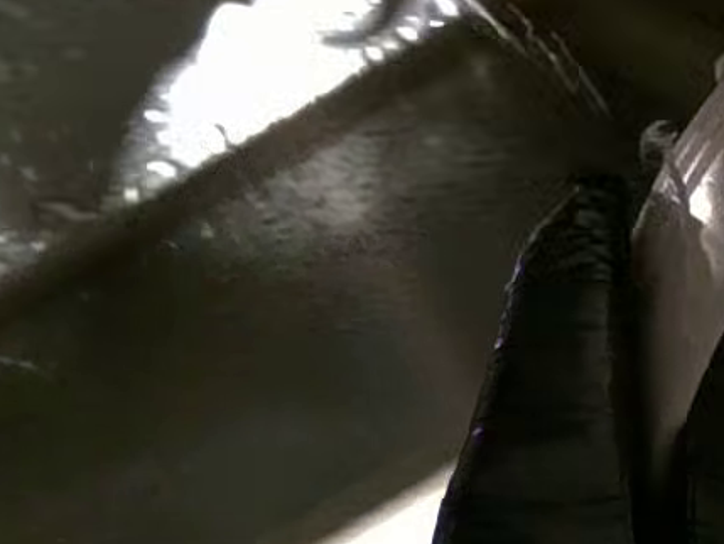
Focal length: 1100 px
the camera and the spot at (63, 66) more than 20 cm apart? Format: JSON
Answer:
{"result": true}
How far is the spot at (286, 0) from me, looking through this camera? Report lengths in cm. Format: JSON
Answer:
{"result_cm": 38.5}
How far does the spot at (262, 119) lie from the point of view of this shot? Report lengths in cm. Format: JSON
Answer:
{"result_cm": 40.0}
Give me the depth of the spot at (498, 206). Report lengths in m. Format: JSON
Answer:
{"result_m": 0.394}
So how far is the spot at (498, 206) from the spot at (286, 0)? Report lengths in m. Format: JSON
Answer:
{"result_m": 0.101}
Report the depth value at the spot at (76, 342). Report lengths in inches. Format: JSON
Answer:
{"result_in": 16.4}
